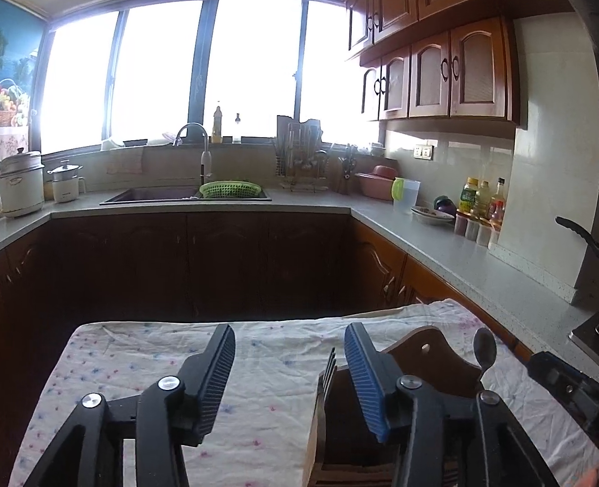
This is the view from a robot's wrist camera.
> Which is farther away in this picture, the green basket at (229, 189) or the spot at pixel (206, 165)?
the spot at pixel (206, 165)
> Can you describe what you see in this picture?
I see a kitchen with wooden cabinets, a long counter under bright windows, and a table with a floral cloth in front of two black grippers.
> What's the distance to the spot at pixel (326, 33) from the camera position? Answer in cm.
169 cm
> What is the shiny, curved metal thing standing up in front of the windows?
It is a faucet.
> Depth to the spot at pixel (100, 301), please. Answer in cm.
118 cm
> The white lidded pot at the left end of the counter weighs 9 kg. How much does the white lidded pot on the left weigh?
9 kg
